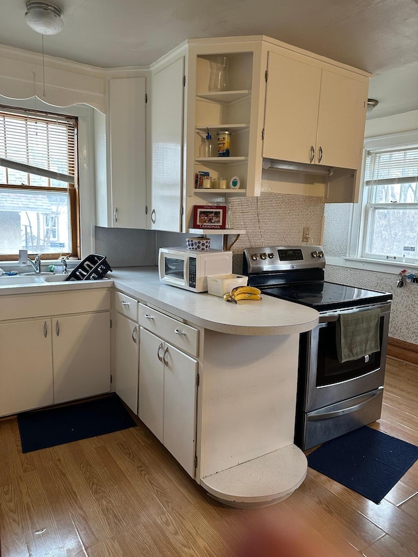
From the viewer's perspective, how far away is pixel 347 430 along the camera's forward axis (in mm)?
2461

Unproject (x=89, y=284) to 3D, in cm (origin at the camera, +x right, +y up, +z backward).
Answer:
(-82, -4, -264)

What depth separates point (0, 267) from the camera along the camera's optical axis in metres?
2.92

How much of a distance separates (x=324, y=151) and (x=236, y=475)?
6.72ft

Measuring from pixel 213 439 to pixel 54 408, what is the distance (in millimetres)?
1393

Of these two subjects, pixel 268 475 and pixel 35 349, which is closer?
pixel 268 475

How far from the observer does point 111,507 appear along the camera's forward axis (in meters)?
1.81

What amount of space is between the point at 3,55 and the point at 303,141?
6.77 ft

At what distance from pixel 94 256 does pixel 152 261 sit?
2.41ft

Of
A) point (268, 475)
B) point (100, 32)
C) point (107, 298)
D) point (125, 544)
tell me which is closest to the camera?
point (125, 544)

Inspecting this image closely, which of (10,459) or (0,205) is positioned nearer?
(10,459)

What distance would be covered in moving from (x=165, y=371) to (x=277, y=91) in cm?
176

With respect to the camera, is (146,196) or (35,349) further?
(146,196)

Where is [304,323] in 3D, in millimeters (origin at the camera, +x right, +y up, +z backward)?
(428, -202, -1721)

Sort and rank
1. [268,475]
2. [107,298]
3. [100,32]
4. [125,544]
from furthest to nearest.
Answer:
[107,298] → [100,32] → [268,475] → [125,544]

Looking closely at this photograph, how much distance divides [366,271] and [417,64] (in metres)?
2.07

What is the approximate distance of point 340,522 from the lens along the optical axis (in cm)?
174

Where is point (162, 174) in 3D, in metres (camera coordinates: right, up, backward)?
(-0.33, 0.73, -2.72)

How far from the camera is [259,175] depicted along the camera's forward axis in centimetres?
233

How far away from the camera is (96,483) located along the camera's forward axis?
1971 millimetres

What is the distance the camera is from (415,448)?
2326 millimetres

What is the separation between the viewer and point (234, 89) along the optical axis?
95.2 inches

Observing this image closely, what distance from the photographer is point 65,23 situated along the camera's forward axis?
7.13 feet
